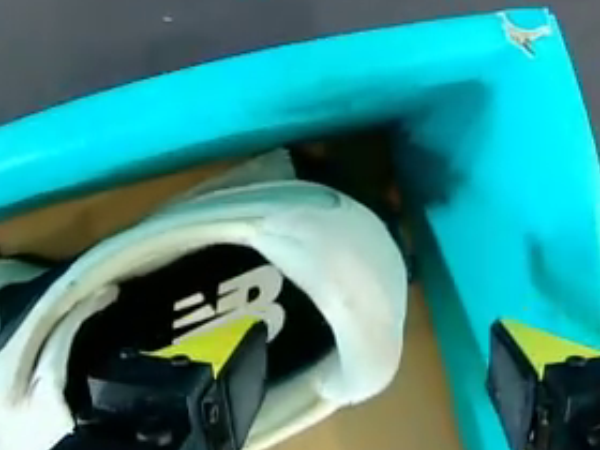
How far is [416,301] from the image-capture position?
22.3 cm

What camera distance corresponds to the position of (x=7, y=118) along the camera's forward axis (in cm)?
20.0

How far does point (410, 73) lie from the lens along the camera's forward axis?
0.271ft

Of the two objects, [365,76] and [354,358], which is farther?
[354,358]

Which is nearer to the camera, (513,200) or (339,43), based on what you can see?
(339,43)

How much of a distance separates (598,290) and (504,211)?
0.129 ft

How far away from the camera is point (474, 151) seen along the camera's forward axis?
124mm

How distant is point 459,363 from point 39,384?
0.177 metres

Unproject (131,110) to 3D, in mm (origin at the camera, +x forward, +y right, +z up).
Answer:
(72, -29, 18)

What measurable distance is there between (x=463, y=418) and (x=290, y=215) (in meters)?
0.173

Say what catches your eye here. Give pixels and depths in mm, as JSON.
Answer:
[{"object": "shoebox", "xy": [515, 159], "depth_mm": 104}]

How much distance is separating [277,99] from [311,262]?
42 millimetres

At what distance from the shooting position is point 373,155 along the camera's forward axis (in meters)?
0.212

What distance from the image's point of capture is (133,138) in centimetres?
8.0

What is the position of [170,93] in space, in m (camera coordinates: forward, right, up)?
(0.073, -0.023, 0.021)

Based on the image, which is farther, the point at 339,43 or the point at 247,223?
the point at 247,223

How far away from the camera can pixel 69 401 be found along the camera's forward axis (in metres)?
0.103

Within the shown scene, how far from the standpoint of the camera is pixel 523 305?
12.5cm
